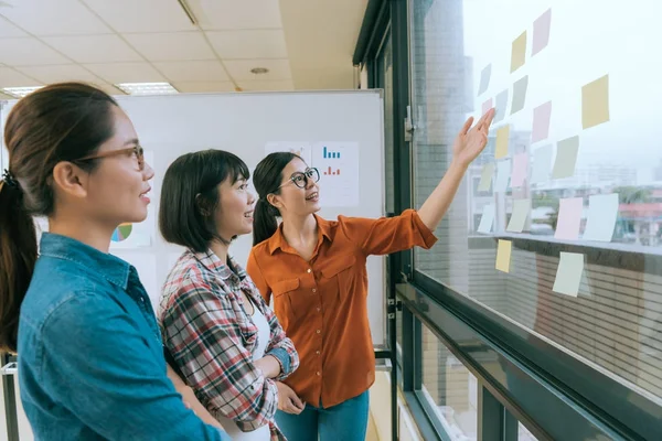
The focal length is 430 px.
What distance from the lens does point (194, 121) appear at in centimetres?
228

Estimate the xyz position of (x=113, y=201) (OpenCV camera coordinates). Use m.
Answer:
(-0.35, -0.03, 0.70)

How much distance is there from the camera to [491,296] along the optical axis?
3.75ft

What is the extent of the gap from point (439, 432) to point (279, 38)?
3.07 meters

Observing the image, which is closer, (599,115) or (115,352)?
(115,352)

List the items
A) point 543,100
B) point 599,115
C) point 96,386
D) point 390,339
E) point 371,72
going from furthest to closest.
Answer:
point 371,72 > point 390,339 > point 543,100 > point 599,115 > point 96,386

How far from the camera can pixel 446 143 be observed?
1.58 m

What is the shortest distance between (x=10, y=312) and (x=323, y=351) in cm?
101

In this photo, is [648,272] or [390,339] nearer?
[648,272]

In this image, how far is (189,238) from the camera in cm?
104

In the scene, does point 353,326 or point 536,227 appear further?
point 353,326

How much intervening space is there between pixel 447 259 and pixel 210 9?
246 centimetres

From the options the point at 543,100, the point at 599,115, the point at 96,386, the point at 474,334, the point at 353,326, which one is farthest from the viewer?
the point at 353,326

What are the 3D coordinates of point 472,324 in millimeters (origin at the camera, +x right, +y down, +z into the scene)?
(397, 292, 1213)

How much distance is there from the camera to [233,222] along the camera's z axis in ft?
3.64

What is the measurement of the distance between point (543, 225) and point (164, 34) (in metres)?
3.41

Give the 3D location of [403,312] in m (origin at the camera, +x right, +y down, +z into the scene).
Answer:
(0.37, 0.47, 2.20)

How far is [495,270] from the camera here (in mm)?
1126

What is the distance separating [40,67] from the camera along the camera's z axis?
412 cm

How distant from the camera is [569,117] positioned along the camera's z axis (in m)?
0.78

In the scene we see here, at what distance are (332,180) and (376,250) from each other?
0.80 m

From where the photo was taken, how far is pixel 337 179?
7.44 ft

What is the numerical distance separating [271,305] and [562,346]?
4.06 feet
